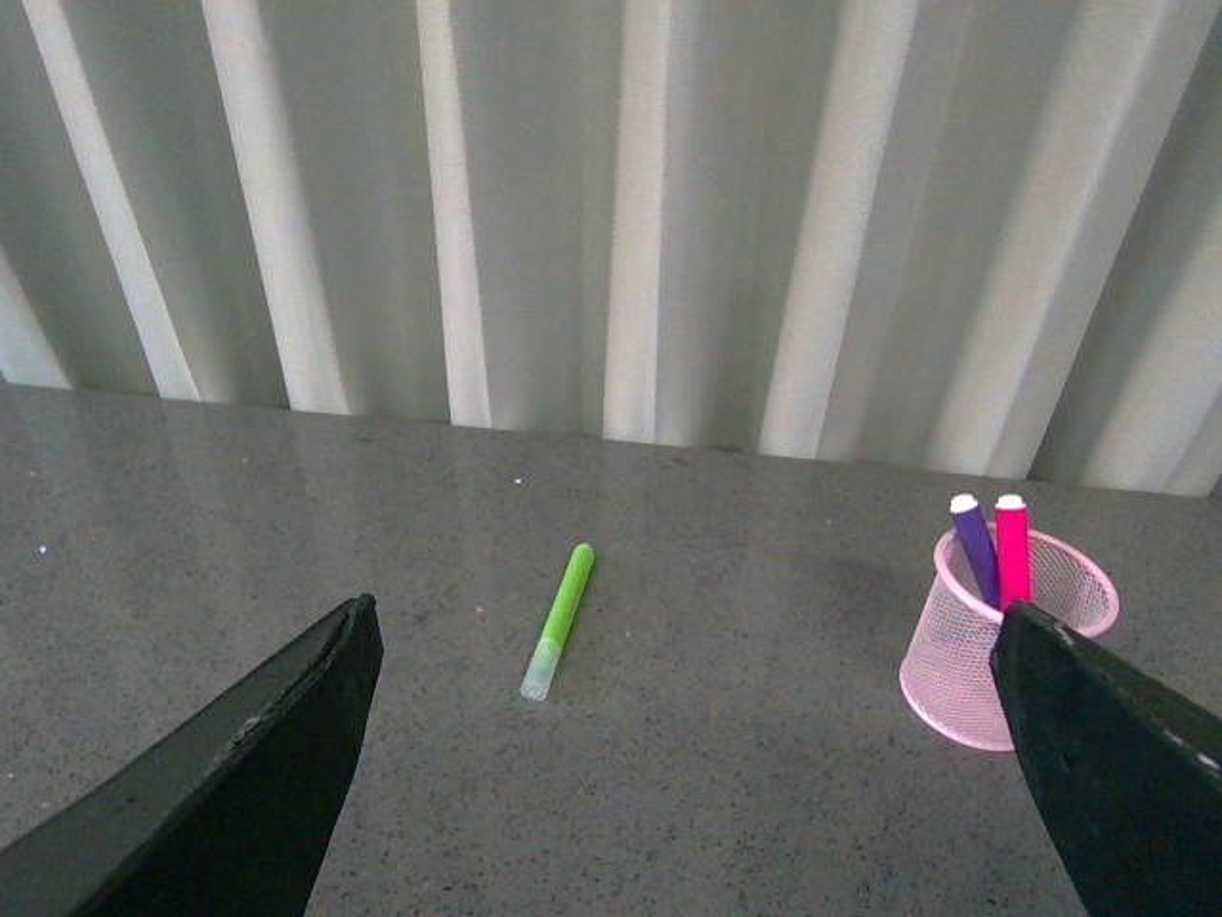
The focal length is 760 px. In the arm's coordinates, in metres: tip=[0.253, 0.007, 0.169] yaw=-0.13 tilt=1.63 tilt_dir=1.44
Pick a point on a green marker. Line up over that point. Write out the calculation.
Green marker: at (537, 682)
Spot straight below the gripper: below the picture
Error right in the picture ≈ -0.045 m
Error up in the picture ≈ 0.260 m
Picture right, in the arm's axes = (cos(yaw), sin(yaw)) = (cos(-0.13), sin(-0.13)) = (0.992, -0.130)
Picture up, in the arm's axes = (-sin(yaw), cos(yaw)) = (0.130, 0.992)
Move = error right × picture right + error up × picture up = -0.045 × (0.992, -0.130) + 0.260 × (0.130, 0.992) = (-0.011, 0.264) m
Target = tip + move = (0.253, 0.007) + (-0.011, 0.264) = (0.242, 0.271) m
Distance to move = √((-0.011)² + 0.264²) = 0.264 m
Lined up to begin with (within 0.02 m)? 0.264 ≥ 0.02, so no
